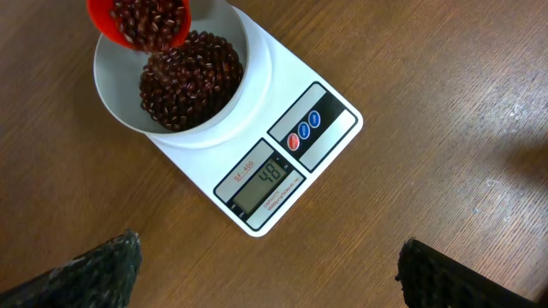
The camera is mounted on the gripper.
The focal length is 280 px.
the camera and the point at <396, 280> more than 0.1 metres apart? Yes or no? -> Yes.
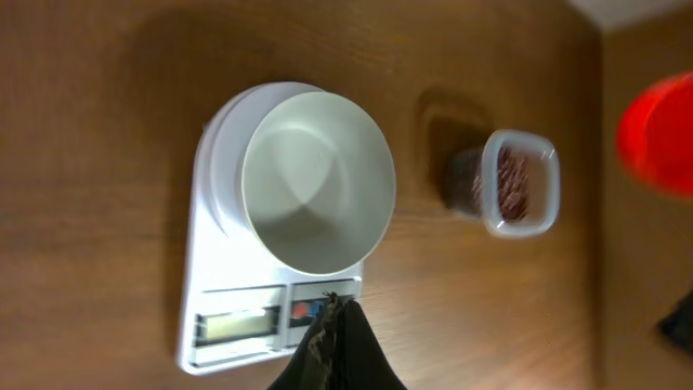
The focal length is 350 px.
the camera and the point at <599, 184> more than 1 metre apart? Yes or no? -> No.
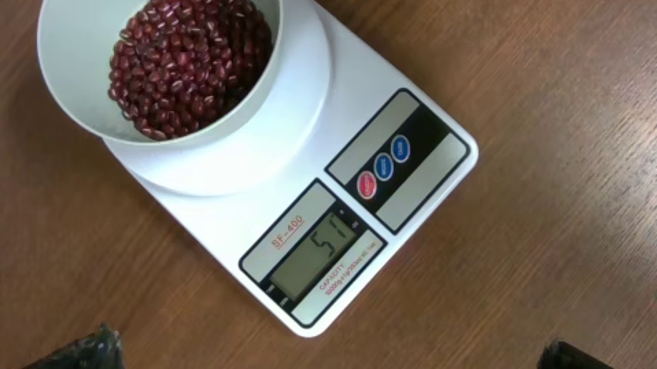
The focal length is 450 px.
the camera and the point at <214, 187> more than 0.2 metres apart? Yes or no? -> Yes.
